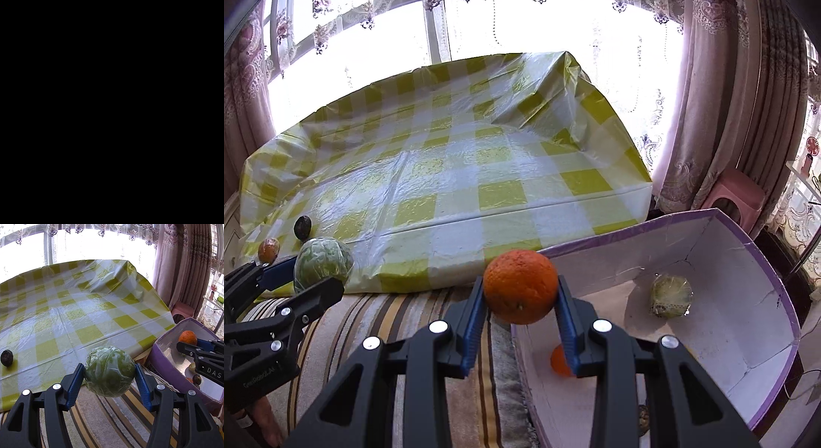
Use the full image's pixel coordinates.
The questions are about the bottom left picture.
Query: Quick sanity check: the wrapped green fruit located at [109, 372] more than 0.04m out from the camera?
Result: Yes
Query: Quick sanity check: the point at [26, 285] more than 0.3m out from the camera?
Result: Yes
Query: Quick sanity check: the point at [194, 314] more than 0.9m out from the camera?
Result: Yes
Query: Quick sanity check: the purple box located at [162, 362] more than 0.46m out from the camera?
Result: No
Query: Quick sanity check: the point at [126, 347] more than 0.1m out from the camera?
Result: Yes
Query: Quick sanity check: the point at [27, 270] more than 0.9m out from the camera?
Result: No
